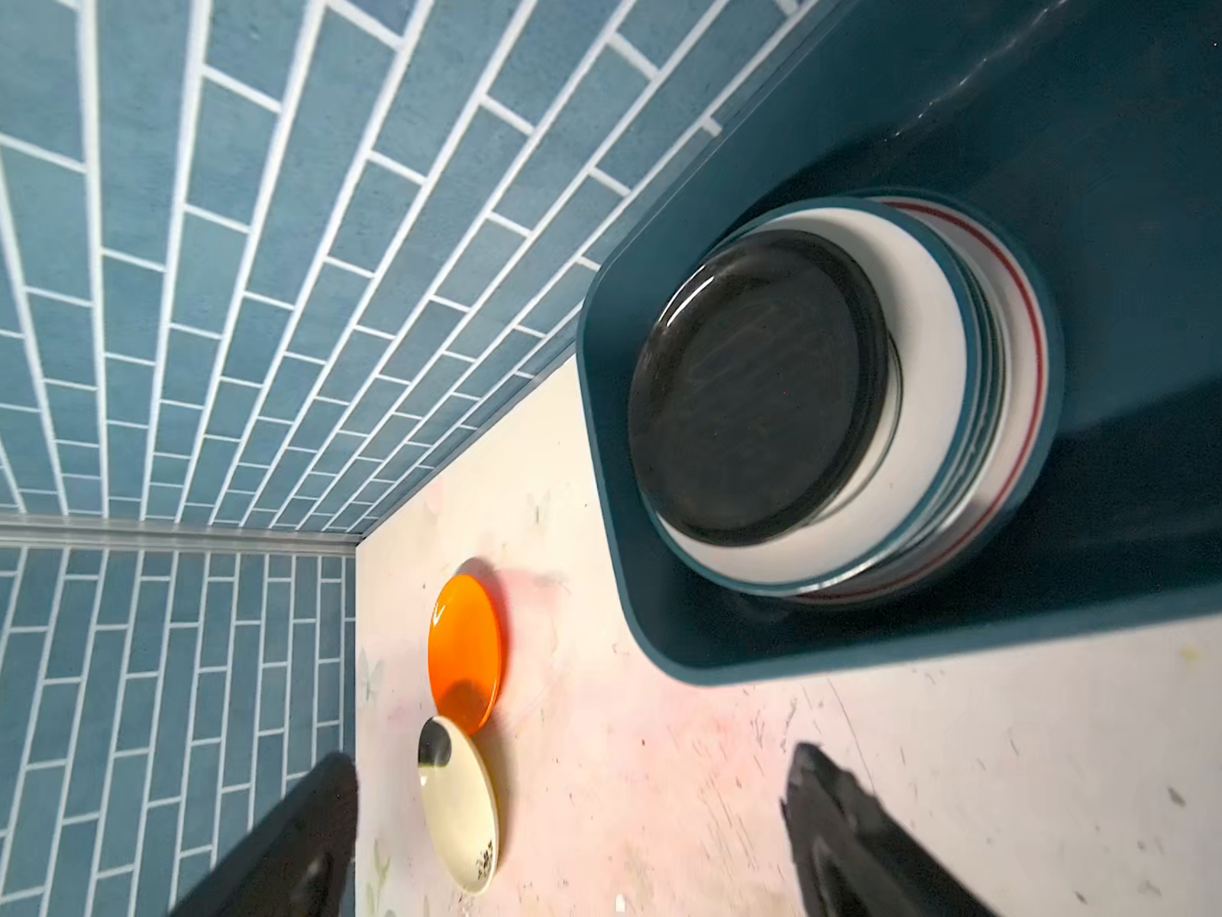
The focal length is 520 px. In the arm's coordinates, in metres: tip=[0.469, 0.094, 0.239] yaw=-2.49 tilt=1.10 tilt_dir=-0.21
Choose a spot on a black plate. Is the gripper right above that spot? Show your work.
Black plate: pixel (754, 388)
Going straight down, the gripper lands at: (957, 690)
Error right in the image ≈ -0.047 m
Error up in the image ≈ 0.138 m
Image right, in the arm's axes = (cos(yaw), sin(yaw)) = (cos(-2.49), sin(-2.49)) = (-0.795, -0.606)
Image up, in the arm's axes = (-sin(yaw), cos(yaw)) = (0.606, -0.795)
Move = error right × image right + error up × image up = -0.047 × (-0.795, -0.606) + 0.138 × (0.606, -0.795) = (0.121, -0.081) m
Target = tip + move = (0.469, 0.094) + (0.121, -0.081) = (0.590, 0.013) m
Length of the move = √(0.121² + (-0.081)²) = 0.146 m
Lined up (within 0.02 m)? 0.146 ≥ 0.02, so no
